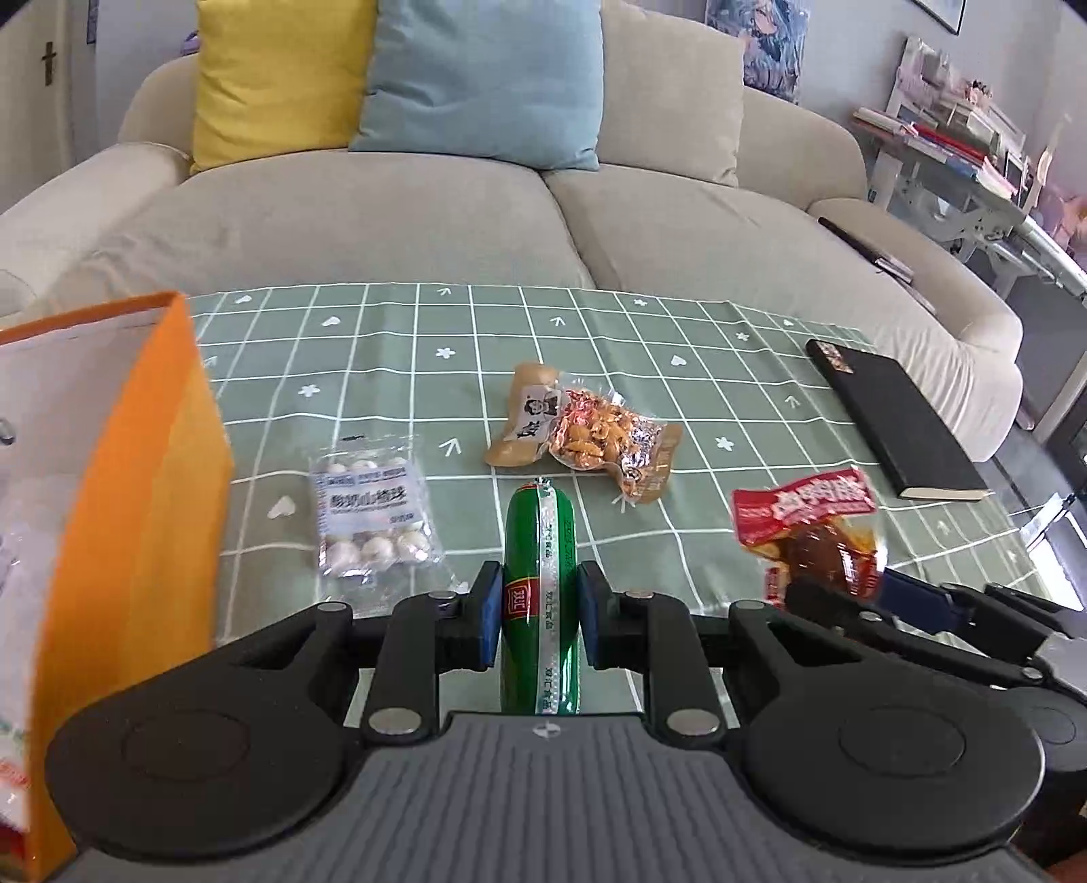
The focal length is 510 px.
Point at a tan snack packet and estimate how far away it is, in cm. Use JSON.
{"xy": [527, 418], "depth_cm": 30.5}
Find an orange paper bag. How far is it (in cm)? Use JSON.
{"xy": [130, 517], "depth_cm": 12.9}
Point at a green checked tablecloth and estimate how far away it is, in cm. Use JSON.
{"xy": [680, 354], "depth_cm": 41.5}
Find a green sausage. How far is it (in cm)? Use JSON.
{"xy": [542, 598], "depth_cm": 13.2}
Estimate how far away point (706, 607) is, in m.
0.24
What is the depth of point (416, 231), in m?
0.51
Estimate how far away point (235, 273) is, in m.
0.42
